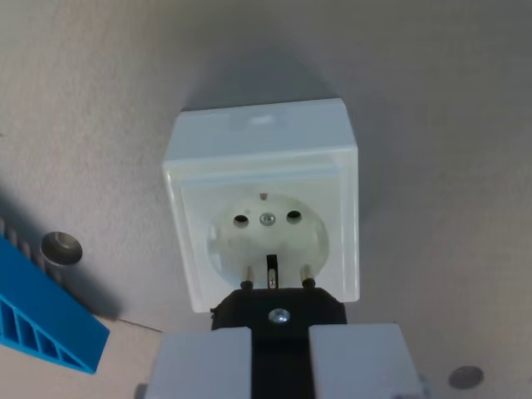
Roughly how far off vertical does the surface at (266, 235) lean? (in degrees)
approximately 86°
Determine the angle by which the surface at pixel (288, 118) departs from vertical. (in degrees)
approximately 1°
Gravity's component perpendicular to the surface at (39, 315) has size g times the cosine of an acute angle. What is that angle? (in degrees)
approximately 89°
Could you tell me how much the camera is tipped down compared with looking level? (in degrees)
approximately 61°
